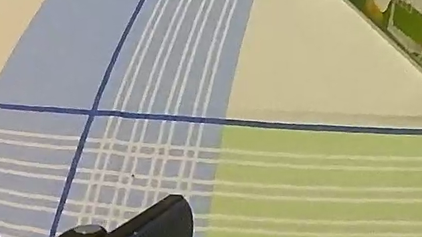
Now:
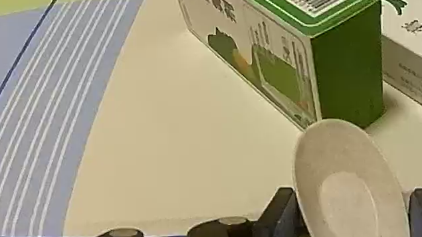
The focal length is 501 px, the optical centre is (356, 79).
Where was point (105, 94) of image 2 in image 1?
[251, 15]
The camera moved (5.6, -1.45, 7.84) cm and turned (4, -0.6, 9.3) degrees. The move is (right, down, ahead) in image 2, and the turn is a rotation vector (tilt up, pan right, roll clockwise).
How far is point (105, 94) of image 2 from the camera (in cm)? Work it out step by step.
In image 1: (251, 15)
Lens distortion: too large to triangulate
Depth by eye ≈ 21.7 cm
